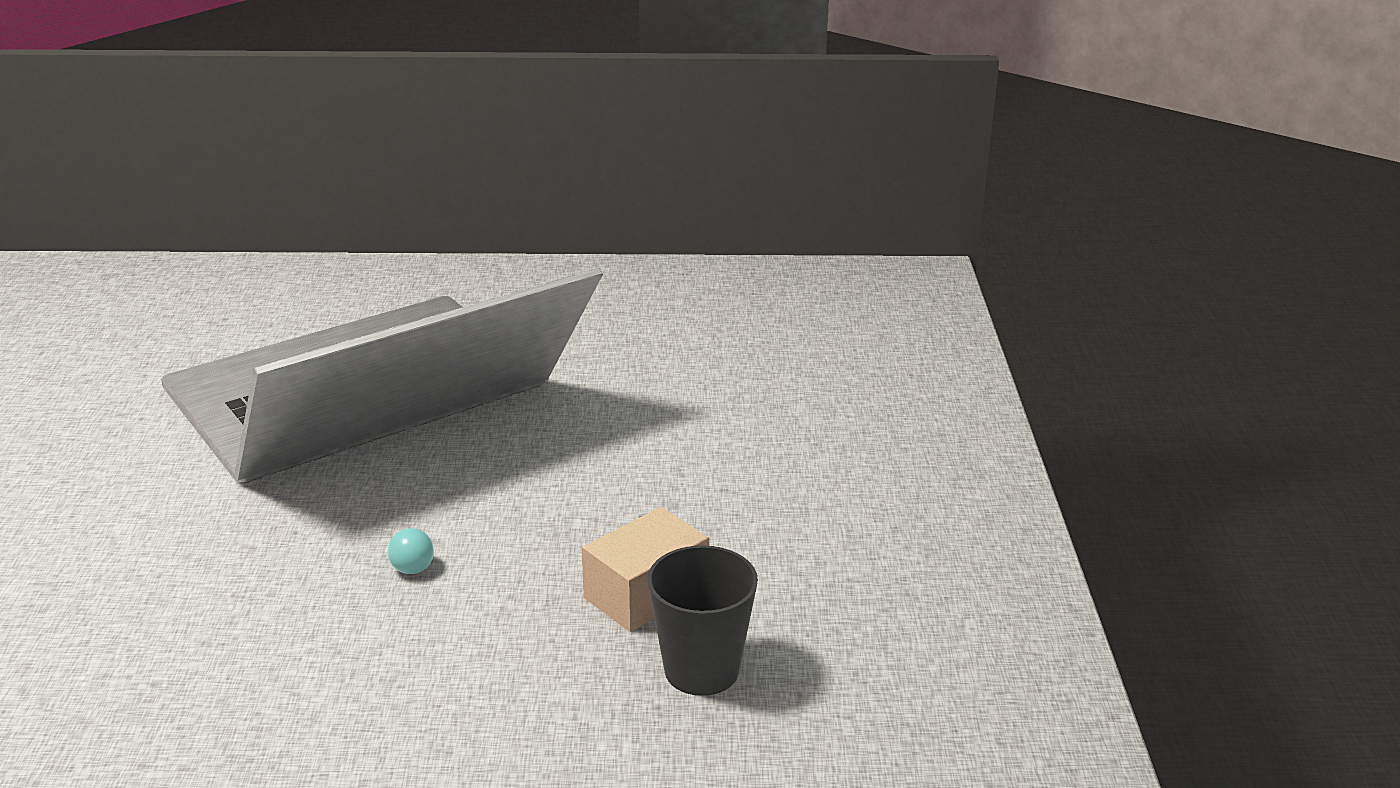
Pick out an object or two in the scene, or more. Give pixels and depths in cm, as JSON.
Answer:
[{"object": "box", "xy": [630, 563], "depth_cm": 122.7}, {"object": "ball", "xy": [410, 551], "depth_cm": 127.9}]

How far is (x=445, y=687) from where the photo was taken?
117.8 centimetres

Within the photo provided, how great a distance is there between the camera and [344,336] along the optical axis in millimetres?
1651

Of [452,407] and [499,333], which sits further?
[452,407]

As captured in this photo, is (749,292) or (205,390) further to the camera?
(749,292)

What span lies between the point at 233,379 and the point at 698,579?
63.6 centimetres

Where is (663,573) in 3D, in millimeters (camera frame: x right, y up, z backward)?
(-29, -141, -1175)

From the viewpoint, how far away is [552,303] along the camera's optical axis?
1.414 meters

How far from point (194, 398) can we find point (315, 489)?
214 mm

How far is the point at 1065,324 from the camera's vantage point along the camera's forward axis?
3037 mm

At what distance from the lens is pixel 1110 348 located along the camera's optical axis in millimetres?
2951

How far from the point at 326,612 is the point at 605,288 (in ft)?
2.111

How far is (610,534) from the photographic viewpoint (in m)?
1.262

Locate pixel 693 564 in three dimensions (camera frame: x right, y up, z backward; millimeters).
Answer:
(-5, -136, -1189)

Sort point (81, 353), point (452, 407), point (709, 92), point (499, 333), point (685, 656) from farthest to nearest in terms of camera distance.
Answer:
point (709, 92) → point (81, 353) → point (452, 407) → point (499, 333) → point (685, 656)

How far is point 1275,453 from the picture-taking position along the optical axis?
2.625m

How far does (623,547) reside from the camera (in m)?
1.246

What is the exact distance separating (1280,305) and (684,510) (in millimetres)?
2140
